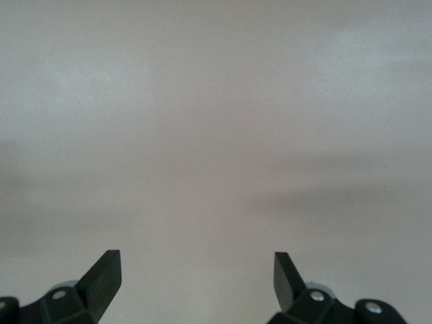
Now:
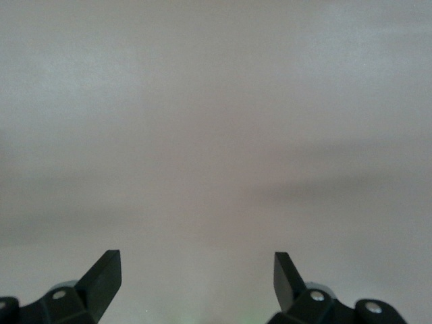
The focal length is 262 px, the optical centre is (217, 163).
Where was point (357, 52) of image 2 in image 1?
[367, 78]
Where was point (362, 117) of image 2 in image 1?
[370, 141]
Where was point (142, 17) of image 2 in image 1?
[158, 36]
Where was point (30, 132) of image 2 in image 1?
[40, 145]
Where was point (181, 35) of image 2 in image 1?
[196, 55]
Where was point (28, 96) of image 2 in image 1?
[41, 109]
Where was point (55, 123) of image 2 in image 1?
[66, 136]
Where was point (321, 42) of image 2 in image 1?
[332, 67]
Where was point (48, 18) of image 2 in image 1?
[67, 35]
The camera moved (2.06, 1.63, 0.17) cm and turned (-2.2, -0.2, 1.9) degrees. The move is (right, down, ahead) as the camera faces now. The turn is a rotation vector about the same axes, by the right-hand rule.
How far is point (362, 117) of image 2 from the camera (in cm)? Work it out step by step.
In image 1: (370, 141)
Lens distortion: small
With the camera's turn undone = (370, 141) rotated by (2.2, 0.2, -1.9) degrees = (371, 126)
Disparity in x = 371 - 362 = 9 px, too small to triangulate
Depth ≈ 51.5 cm
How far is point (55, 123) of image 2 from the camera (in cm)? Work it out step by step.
In image 1: (66, 136)
Lens distortion: small
With the camera's turn undone = (66, 136) rotated by (2.2, 0.2, -1.9) degrees = (66, 131)
Disparity in x = 66 - 55 = 11 px
Pixels from centre = 66 - 217 = -151 px
Depth = (focal length × move right - pixels from centre × move ahead) / disparity = (262 × 2.06 - (-151) × 0.17) / 11 = (539.72 - (-25.67)) / 11 = 565.39 / 11 = 51.4 cm
